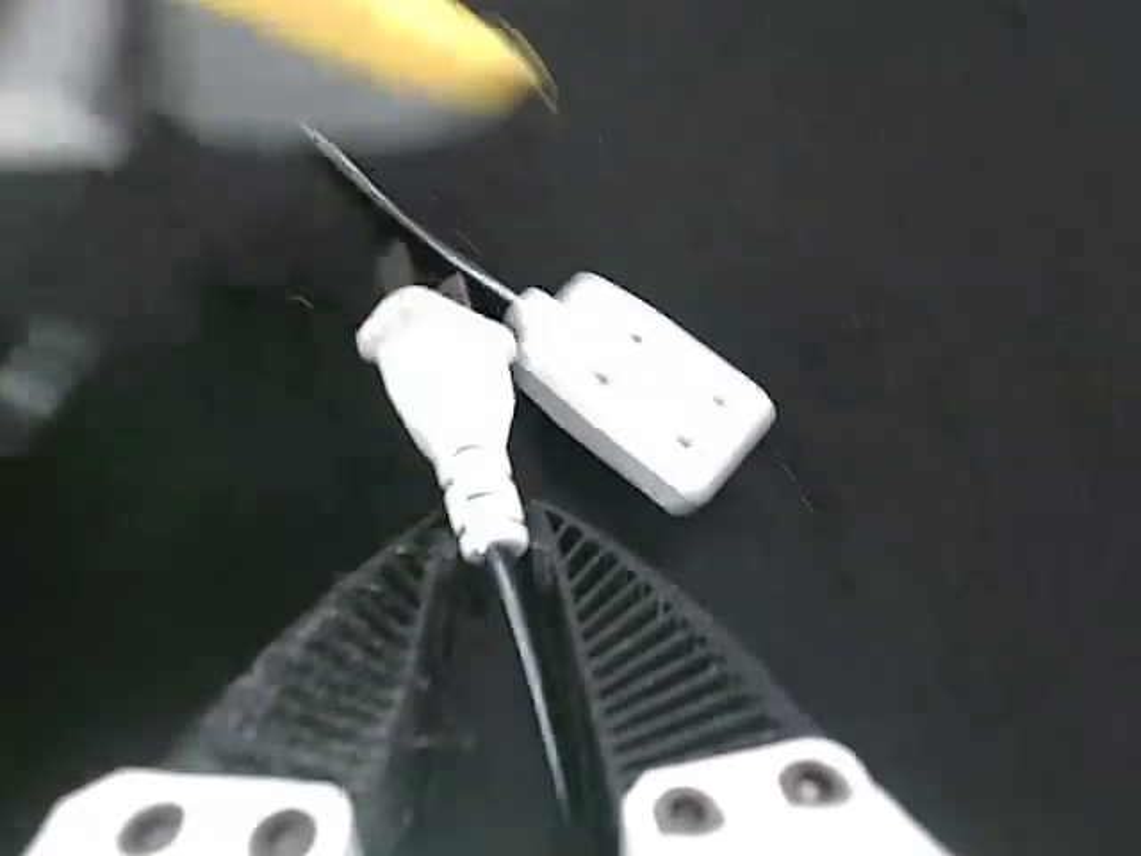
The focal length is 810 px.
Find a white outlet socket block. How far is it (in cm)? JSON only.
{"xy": [612, 370], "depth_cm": 17.2}
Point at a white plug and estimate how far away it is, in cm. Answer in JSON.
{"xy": [441, 355], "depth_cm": 13.4}
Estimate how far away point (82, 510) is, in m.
0.164
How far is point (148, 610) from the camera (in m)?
0.161
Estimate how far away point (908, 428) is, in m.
0.197
